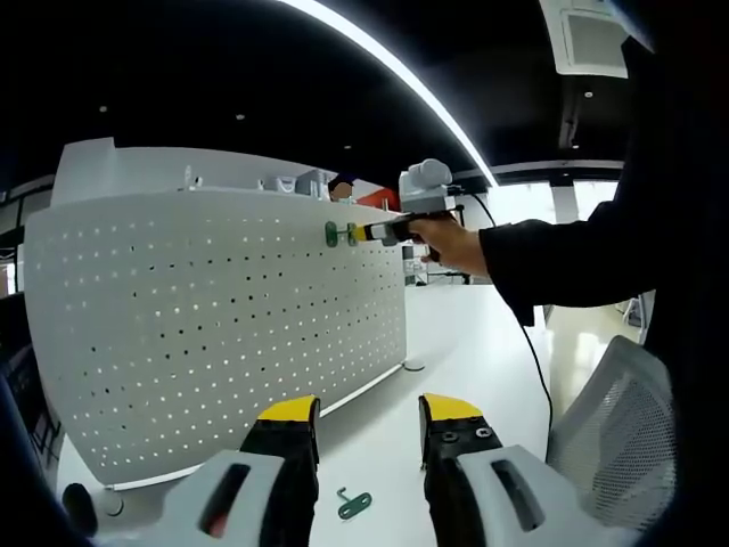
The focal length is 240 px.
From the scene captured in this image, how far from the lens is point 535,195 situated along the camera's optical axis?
4.45 meters

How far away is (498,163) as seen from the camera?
157.54 inches

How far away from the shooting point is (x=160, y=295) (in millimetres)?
199

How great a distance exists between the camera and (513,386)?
15.26 inches

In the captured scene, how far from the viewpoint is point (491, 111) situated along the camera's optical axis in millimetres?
2333

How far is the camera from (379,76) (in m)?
1.79

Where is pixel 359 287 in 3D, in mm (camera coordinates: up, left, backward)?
(-9, 14, -453)

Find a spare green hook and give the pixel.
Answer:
[354, 503]

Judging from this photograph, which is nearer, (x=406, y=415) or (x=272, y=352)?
(x=272, y=352)

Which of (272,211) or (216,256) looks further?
(272,211)

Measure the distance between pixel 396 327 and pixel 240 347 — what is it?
1.188 feet

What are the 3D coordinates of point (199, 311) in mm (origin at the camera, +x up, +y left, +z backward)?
(-35, 200, -238)

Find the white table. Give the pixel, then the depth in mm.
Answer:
(478, 342), 654 mm

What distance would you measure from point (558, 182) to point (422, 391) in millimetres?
6371

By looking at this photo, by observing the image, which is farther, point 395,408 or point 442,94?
point 442,94

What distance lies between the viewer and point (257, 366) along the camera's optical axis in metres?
0.30

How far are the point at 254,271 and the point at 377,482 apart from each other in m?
0.32

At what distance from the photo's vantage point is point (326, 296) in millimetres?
393

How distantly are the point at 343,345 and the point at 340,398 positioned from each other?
4.07 inches
